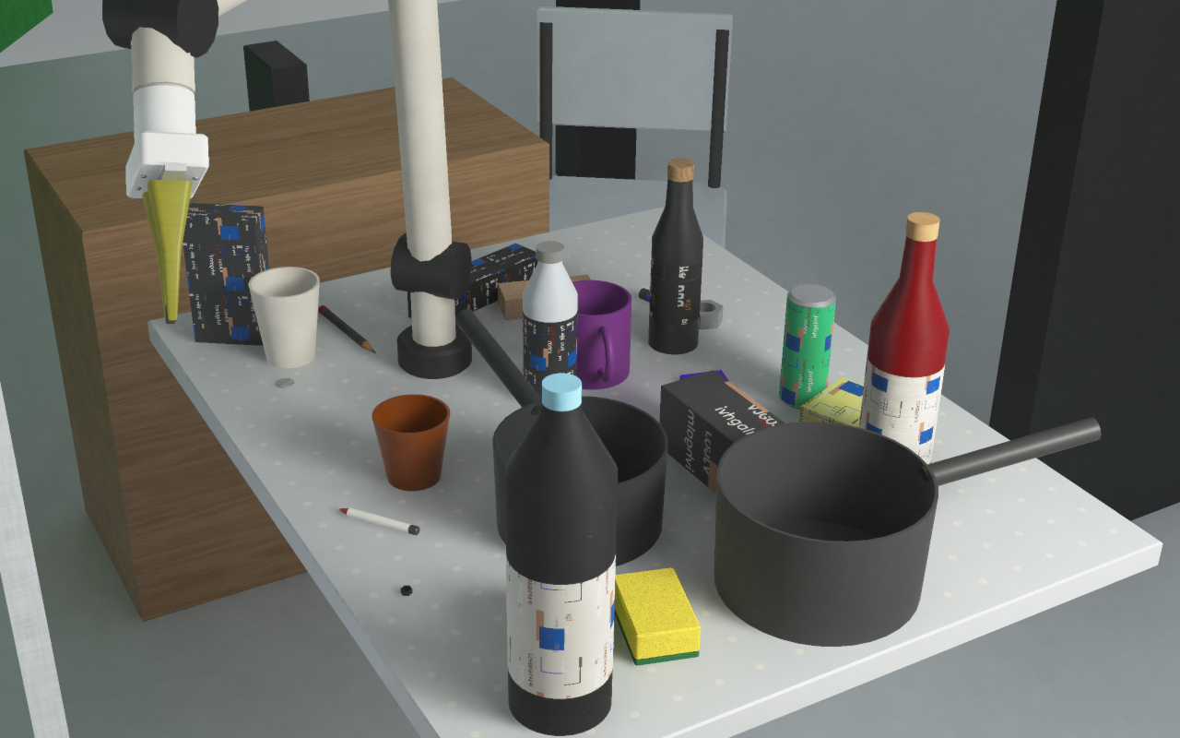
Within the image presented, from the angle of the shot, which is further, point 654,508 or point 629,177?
point 629,177

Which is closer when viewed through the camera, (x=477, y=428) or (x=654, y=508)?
(x=654, y=508)

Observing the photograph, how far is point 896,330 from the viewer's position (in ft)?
5.01

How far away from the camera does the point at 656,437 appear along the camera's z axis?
5.151 feet

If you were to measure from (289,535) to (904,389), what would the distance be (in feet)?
2.05

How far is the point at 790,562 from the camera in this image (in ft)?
4.53

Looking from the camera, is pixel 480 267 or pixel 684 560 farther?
pixel 480 267

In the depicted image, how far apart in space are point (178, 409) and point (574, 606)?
1673mm

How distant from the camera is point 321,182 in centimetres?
273.0

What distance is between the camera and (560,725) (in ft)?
4.29

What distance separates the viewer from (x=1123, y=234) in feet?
9.28

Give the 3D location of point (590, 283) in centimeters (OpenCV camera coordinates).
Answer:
(0.1, -9.9, 184.1)

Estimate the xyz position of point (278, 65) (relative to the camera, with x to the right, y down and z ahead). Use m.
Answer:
(-0.820, -0.799, 4.190)

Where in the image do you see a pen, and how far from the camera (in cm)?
[381, 520], 156.6 cm

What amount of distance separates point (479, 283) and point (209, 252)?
33.1 cm

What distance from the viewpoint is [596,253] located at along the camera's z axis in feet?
6.98

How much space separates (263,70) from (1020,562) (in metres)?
3.15

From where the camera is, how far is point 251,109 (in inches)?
173.73
